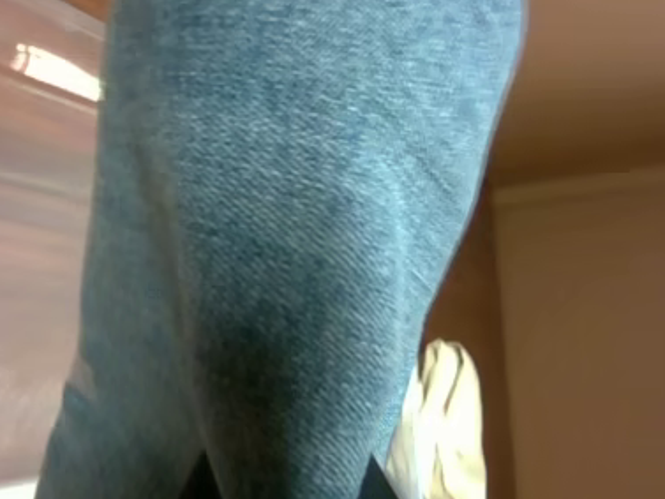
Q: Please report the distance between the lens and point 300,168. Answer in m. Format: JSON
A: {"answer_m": 0.073}
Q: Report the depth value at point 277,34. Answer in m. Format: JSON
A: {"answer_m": 0.076}
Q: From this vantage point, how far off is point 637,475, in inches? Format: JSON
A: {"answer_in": 30.9}
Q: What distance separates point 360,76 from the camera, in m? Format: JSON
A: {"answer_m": 0.078}
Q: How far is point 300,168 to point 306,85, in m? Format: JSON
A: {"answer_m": 0.011}
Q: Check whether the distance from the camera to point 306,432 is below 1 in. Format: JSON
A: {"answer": false}
